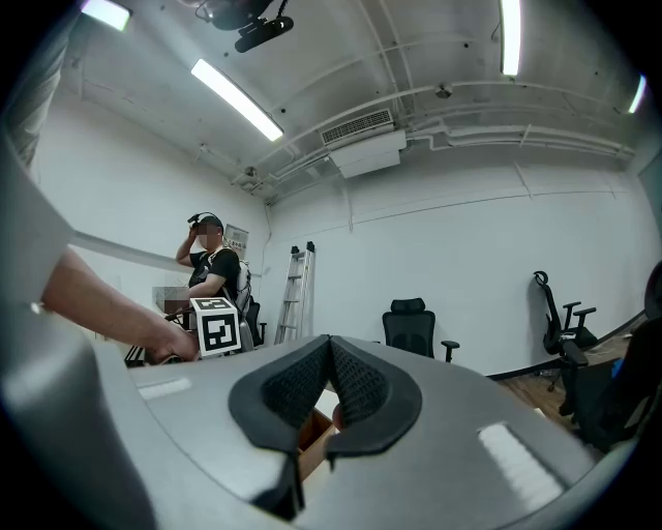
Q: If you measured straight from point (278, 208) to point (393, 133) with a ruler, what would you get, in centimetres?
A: 870 centimetres
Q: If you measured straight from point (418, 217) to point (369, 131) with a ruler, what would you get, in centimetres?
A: 417 centimetres
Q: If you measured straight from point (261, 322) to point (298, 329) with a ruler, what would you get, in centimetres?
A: 361 centimetres
